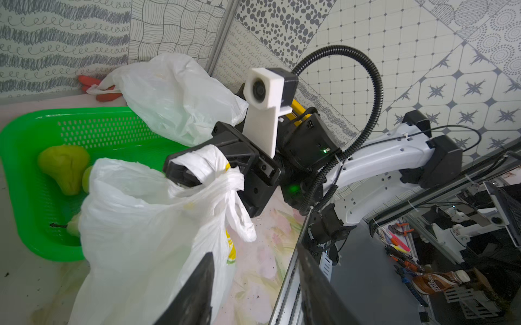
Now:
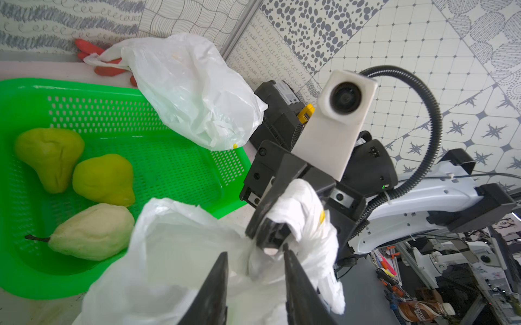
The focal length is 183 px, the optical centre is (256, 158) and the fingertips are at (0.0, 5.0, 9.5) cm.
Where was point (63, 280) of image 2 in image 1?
[75, 249]
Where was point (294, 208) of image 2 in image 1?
[196, 159]
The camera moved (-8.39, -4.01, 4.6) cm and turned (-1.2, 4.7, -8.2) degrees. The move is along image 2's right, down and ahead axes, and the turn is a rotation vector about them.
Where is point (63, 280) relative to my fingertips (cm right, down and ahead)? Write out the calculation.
Match in image 1: (75, 249)
Lens distortion: small
Corrected for the turn = (75, 249) rotated by (1.2, -4.7, 8.2) degrees = (32, 223)
Shift in y = 223 - 280 = -57 px
Pixels from centre = 223 - 158 = 65 px
Depth = (focal length × move down - pixels from centre × move ahead) / shift = (183 × (-4.01) - 65 × 4.6) / (-57) = (-733.83 - 299) / (-57) = -1032.83 / (-57) = 18.1 cm
Right of the camera ≈ -19.2 cm
Down from the camera ≈ 11.5 cm
Offset = (right, down, depth) - fingertips = (-19.2, 11.5, 18.1) - (0.0, 5.0, 9.5) = (-19.2, 6.5, 8.6) cm
Is that point where the fingertips would close? no
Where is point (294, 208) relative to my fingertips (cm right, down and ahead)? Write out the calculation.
Match in image 1: (196, 159)
Lens distortion: small
Corrected for the turn = (196, 159) rotated by (1.2, -4.7, 8.2) degrees = (180, 145)
Shift in x = 180 - 294 = -114 px
Pixels from centre = 180 - 256 = -76 px
Depth = (focal length × move right - pixels from centre × move ahead) / shift = (183 × (-8.39) - (-76) × 4.6) / (-114) = (-1535.37 - (-349.6)) / (-114) = -1185.77 / (-114) = 10.4 cm
Right of the camera = (x - centre x) × depth / focal length = (294 - 256) × 10.4 / 183 = 2.2 cm
Down from the camera = (y - centre y) × depth / focal length = (208 - 158) × 10.4 / 183 = 2.8 cm
Offset = (right, down, depth) - fingertips = (2.2, 2.8, 10.4) - (0.0, 5.0, 9.5) = (2.2, -2.2, 0.9) cm
Is that point where the fingertips would close? no
